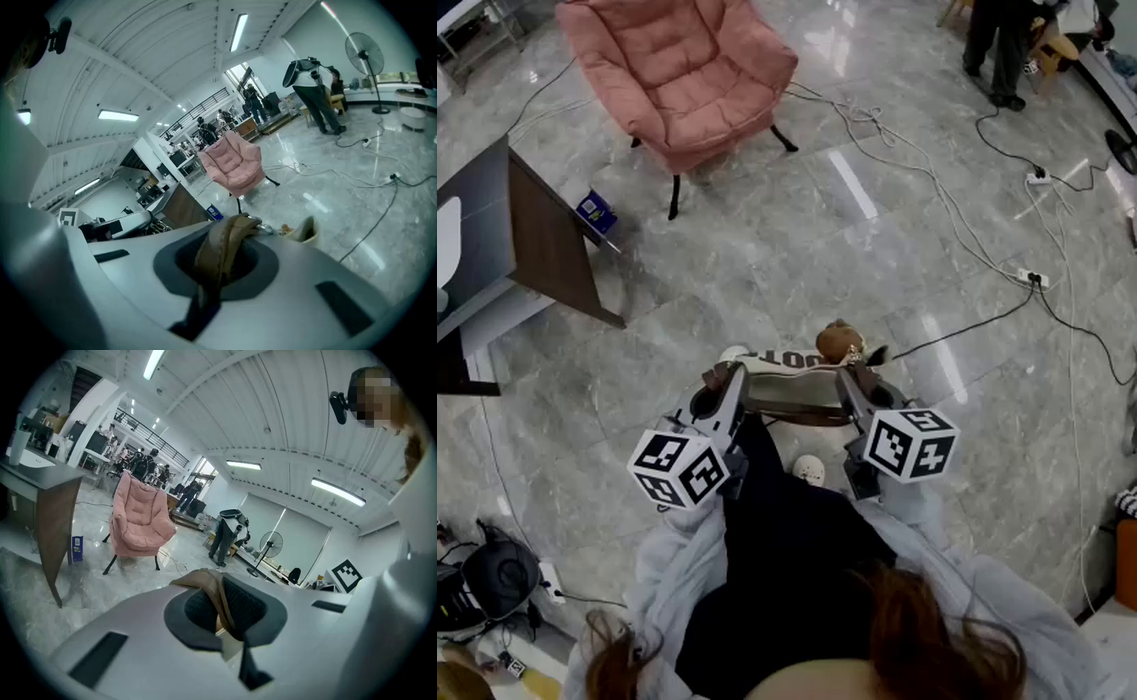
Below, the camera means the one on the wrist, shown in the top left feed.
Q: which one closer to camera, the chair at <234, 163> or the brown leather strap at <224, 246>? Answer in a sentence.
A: Weighing the chair at <234, 163> against the brown leather strap at <224, 246> for camera distance, the nearer is the brown leather strap.
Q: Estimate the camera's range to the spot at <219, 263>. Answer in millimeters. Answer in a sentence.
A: Measured from the camera, the spot at <219, 263> is 61 mm away.
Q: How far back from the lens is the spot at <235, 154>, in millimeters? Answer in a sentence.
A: Looking through the camera, the spot at <235, 154> is about 1413 mm away.
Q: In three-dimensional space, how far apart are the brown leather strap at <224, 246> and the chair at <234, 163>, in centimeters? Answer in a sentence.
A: The Euclidean distance from the brown leather strap at <224, 246> to the chair at <234, 163> measures 134.7 cm.
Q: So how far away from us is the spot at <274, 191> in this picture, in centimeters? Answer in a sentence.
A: In this image, the depth of the spot at <274, 191> is roughly 114.9 cm.
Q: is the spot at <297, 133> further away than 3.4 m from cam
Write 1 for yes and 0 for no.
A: 0
